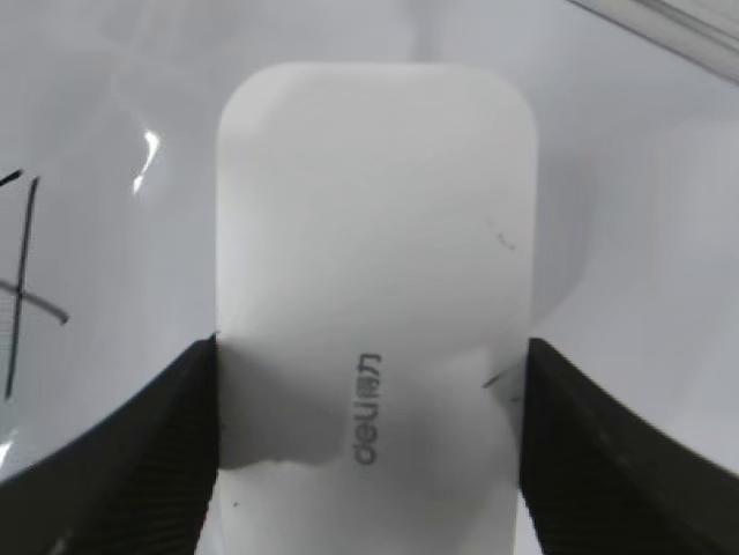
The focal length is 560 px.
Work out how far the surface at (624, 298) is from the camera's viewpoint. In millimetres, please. Depth: 200 mm.
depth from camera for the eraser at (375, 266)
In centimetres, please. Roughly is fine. 10 cm.
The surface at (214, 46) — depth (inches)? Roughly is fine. Maybe 8 in.
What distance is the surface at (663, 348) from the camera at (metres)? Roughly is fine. Roughly 0.20 m from the viewpoint.
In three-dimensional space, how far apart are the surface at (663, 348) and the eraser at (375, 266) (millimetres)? Somewhere around 142 mm.
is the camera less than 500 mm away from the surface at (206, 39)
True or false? true
